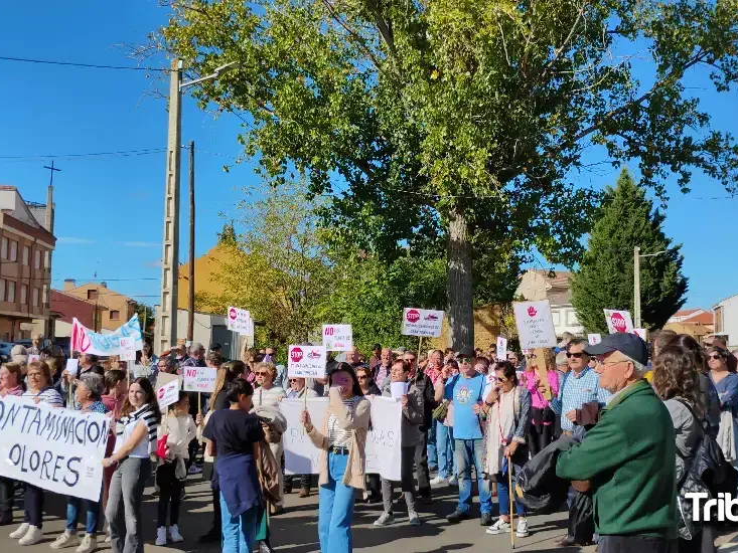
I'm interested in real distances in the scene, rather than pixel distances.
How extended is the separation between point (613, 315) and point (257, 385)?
7.87m

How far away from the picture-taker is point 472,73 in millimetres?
18676

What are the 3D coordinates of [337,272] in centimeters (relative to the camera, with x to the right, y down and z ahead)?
(-154, -17, 4031)

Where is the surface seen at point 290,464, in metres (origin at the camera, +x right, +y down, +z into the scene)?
(-1.02, 2.44, 10.65)

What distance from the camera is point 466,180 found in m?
18.7

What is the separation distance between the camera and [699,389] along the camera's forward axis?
534 centimetres

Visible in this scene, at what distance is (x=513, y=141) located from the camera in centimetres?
1969

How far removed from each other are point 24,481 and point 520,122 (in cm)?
1378

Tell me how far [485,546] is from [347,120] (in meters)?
12.7

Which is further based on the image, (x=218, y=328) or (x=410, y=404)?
(x=218, y=328)

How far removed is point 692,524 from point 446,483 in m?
8.18

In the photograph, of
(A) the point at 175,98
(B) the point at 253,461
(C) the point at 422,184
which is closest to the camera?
(B) the point at 253,461

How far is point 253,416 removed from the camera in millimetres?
7143

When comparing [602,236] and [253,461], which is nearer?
[253,461]

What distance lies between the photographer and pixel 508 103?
1887 cm

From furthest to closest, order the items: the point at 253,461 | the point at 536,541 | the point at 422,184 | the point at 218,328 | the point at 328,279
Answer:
1. the point at 218,328
2. the point at 328,279
3. the point at 422,184
4. the point at 536,541
5. the point at 253,461

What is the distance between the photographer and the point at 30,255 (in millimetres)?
65201

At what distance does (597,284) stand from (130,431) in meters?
47.6

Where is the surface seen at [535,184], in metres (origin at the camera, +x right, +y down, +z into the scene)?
(4.22, -2.34, 20.80)

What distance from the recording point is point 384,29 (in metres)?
20.3

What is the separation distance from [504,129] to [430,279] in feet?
54.4

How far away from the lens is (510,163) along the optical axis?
19.8 meters

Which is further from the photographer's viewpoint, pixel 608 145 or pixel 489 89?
pixel 608 145
